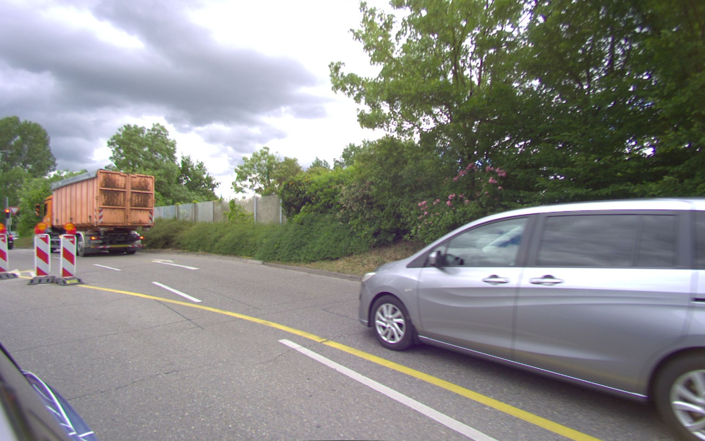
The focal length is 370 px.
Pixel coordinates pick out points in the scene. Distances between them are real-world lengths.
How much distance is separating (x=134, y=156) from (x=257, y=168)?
32.1m

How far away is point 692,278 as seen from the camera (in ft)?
7.82

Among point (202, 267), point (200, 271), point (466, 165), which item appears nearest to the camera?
point (466, 165)

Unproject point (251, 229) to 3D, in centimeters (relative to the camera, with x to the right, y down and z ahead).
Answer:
(-399, 41, 1525)

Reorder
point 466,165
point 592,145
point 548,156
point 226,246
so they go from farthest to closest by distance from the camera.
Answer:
1. point 226,246
2. point 466,165
3. point 548,156
4. point 592,145

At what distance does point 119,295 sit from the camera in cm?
823

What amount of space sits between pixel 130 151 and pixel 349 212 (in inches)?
1521

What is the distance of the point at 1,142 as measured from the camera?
71.4 metres

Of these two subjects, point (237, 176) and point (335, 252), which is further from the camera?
point (237, 176)

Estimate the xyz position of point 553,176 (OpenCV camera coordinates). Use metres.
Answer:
(5.37, -1.08, 9.54)

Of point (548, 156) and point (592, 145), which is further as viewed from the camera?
point (548, 156)

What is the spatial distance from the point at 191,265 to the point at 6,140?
3332 inches

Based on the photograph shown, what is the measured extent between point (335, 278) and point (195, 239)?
10.3 meters

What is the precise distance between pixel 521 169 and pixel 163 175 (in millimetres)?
43194

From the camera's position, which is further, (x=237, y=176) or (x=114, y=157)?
(x=114, y=157)

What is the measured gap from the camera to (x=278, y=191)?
1617 cm

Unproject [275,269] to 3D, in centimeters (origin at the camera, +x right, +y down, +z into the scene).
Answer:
(-237, 162, 1210)

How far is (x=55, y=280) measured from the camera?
1055cm

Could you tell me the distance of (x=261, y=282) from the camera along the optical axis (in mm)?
9773

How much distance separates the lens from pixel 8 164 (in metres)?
72.6

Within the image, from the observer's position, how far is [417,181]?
10.1 m

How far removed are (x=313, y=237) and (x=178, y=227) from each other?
1163 centimetres

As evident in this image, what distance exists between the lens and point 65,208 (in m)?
18.8
